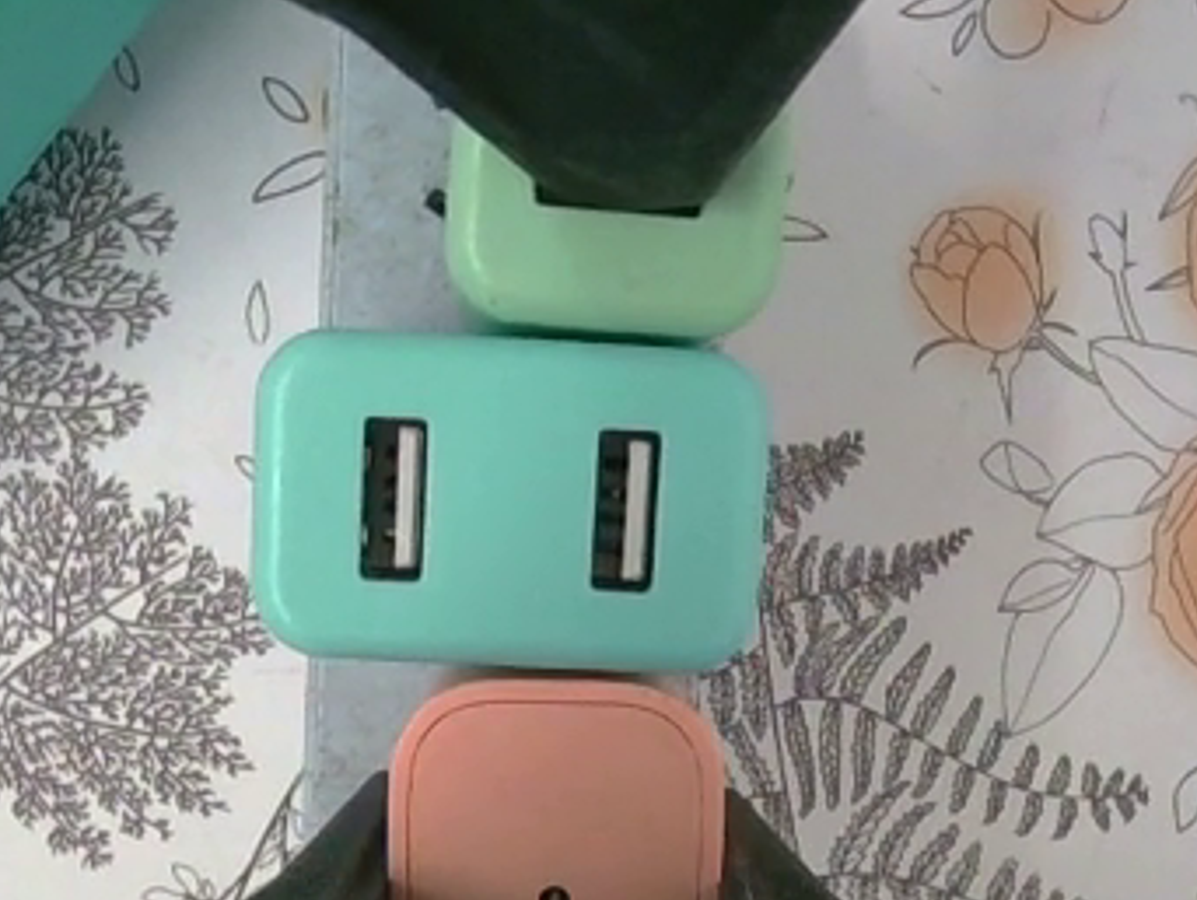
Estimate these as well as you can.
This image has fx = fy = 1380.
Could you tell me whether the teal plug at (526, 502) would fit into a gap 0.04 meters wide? Yes.
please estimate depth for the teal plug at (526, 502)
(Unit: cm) 10.6 centimeters.
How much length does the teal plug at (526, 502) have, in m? 0.039 meters.
